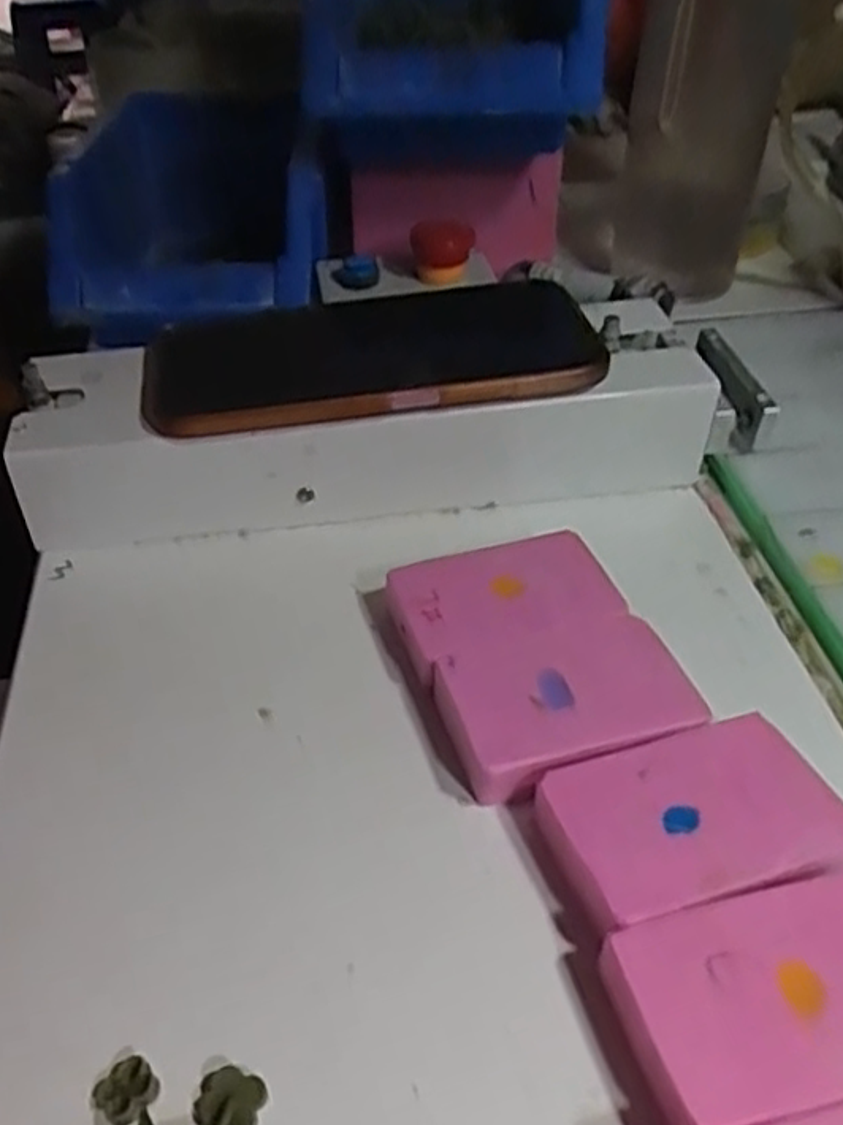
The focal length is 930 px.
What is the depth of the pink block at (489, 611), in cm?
30.3
